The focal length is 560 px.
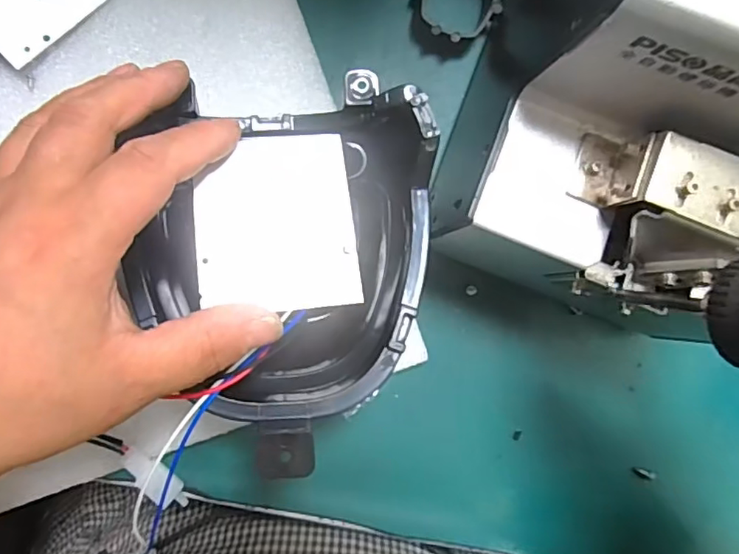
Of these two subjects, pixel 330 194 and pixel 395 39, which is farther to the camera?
pixel 395 39

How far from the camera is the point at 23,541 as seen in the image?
0.384m

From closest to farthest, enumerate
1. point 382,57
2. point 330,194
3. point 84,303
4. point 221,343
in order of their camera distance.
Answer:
point 84,303, point 221,343, point 330,194, point 382,57

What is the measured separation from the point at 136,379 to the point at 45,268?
4.6cm

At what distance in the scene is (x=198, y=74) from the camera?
0.258 meters

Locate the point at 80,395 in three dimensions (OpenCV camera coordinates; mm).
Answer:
(-89, 36, 162)

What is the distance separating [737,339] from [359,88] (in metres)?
0.154

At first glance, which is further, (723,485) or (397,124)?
(723,485)

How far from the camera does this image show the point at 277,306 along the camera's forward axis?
209 mm

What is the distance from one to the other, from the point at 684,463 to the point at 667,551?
0.041 m

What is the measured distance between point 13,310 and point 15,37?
0.161 metres

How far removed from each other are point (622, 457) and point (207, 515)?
21.0cm

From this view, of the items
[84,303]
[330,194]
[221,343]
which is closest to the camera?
[84,303]

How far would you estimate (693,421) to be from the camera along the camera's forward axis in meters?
0.303

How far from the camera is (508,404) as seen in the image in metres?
0.293

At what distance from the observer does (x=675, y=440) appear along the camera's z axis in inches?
11.95

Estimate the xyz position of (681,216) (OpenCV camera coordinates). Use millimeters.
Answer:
(99, -21, 197)

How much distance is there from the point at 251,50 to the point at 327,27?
42mm

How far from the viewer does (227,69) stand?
0.858 feet

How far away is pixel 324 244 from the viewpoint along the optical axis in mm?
216

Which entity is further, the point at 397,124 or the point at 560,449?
the point at 560,449

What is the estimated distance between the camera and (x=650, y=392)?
30.3cm

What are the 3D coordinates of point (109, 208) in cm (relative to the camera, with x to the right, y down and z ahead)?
(-8.2, -2.2, 16.2)
